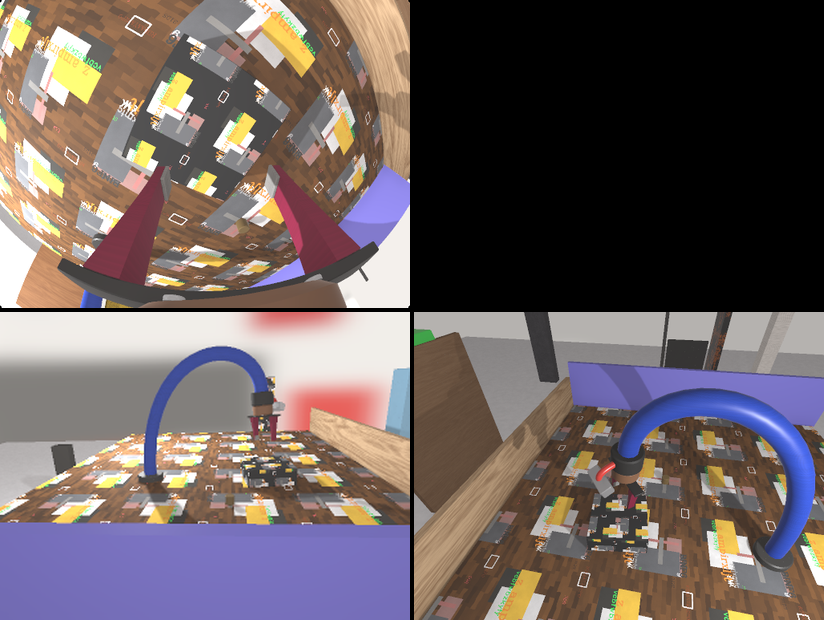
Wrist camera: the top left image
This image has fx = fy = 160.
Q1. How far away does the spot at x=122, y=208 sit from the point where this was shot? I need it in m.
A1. 0.28

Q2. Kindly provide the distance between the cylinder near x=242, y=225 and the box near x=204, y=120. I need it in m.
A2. 0.24

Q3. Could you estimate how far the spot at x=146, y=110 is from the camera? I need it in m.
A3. 0.16

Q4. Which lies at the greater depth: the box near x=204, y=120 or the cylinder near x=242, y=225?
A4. cylinder

